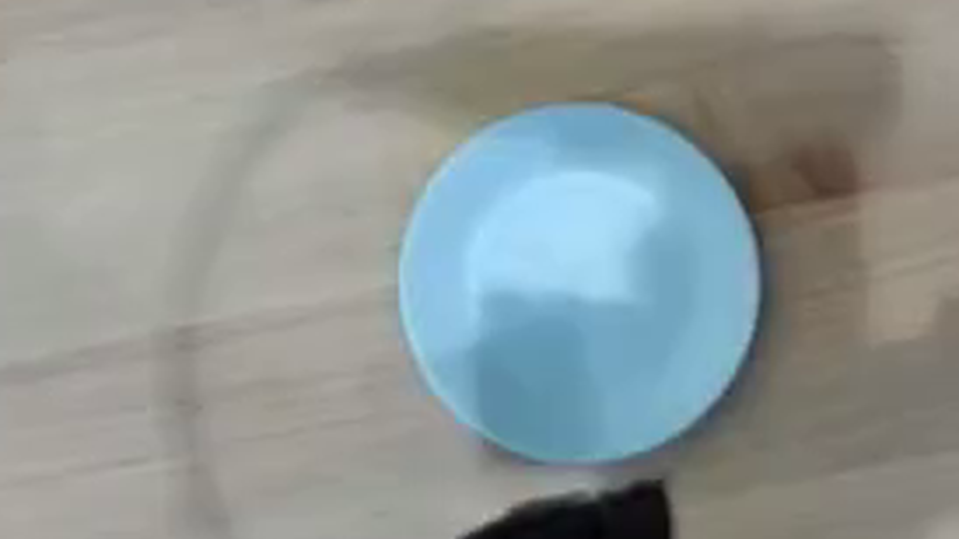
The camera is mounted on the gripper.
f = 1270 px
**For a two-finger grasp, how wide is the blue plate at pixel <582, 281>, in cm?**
The width across the blue plate at pixel <582, 281> works out to 11.8 cm.

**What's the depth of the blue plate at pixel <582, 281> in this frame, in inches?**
The blue plate at pixel <582, 281> has a depth from the camera of 16.3 in.

